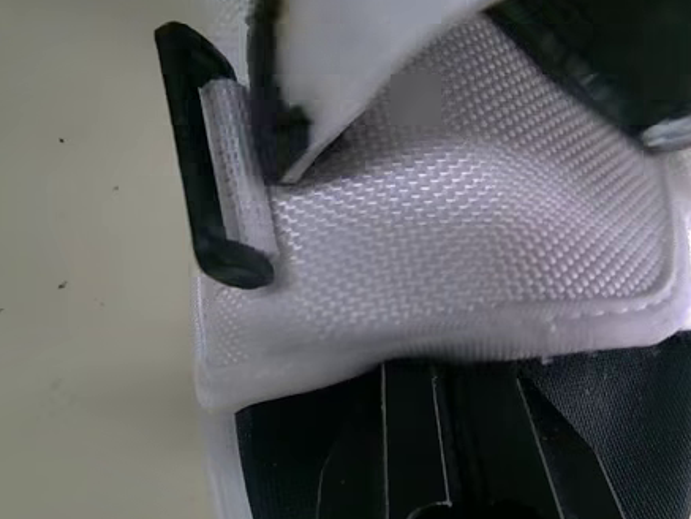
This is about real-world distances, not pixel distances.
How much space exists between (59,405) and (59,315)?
0.053 feet

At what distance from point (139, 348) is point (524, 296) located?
0.230 feet

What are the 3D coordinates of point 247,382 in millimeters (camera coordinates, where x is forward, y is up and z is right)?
(87, -17, -14)

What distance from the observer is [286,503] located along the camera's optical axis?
0.299 ft

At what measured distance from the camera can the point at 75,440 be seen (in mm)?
105

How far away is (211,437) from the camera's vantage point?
101 mm

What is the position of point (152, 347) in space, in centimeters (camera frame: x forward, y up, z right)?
(11.3, -1.6, -3.4)

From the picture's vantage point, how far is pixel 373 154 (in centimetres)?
8.1

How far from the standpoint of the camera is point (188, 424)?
109 millimetres

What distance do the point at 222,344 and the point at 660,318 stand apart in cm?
6.0

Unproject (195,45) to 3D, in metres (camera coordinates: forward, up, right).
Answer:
(0.081, 0.027, -0.019)

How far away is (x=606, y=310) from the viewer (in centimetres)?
7.6

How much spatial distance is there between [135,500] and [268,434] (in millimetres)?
30

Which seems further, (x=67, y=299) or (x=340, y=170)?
(x=67, y=299)

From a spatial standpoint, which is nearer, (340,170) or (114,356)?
(340,170)

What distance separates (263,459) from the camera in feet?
0.306

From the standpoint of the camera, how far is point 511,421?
0.066 m

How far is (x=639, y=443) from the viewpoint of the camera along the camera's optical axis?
10.1cm

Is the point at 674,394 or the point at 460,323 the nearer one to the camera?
the point at 460,323

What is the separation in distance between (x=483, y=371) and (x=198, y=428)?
0.184 feet
